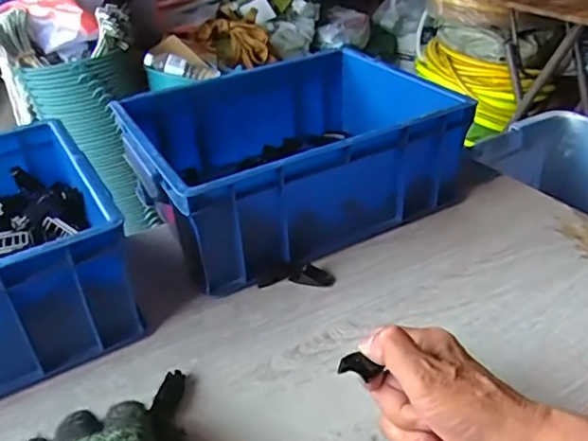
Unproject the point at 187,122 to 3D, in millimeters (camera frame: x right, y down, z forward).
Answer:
(-134, -122, 679)

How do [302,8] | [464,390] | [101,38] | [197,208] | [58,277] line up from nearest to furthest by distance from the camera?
1. [464,390]
2. [58,277]
3. [197,208]
4. [101,38]
5. [302,8]

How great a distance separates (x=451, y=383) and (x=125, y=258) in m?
0.274

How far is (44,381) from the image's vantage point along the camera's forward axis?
18.06 inches

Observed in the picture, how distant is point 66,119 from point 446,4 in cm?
133.8

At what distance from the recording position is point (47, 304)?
0.428 metres

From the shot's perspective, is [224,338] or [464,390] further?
[224,338]

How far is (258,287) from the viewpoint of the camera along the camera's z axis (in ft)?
1.784

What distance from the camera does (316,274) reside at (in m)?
0.543

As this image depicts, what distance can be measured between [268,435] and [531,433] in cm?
18.5

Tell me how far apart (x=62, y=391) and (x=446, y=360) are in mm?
309

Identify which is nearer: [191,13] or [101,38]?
[101,38]

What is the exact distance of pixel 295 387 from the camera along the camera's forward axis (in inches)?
17.35

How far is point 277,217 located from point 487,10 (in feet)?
5.471

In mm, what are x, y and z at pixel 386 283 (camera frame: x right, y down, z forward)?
(92, 62, 538)

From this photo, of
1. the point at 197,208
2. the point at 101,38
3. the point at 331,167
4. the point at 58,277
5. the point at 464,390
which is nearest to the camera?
the point at 464,390

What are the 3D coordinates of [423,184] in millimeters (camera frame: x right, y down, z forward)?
(145, -41, 606)

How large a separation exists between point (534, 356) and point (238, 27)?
1.900 m

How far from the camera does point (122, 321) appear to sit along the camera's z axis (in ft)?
1.580

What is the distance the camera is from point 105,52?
143.1cm

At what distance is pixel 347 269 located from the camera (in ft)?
1.834

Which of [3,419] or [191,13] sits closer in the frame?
[3,419]

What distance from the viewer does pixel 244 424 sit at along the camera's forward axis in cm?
41.3
